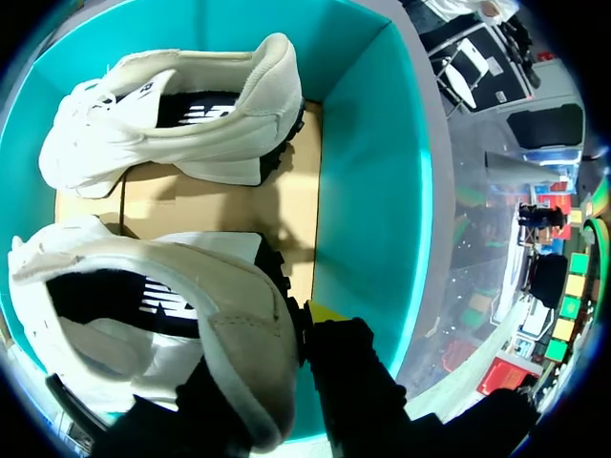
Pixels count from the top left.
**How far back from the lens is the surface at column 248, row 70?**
4.1 in

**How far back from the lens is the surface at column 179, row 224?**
6.8 in

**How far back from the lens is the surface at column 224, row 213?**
7.2 in

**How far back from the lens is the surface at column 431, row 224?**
3.2 in

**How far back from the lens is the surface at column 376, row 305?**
4.2 in

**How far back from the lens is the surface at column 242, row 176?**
6.6 in

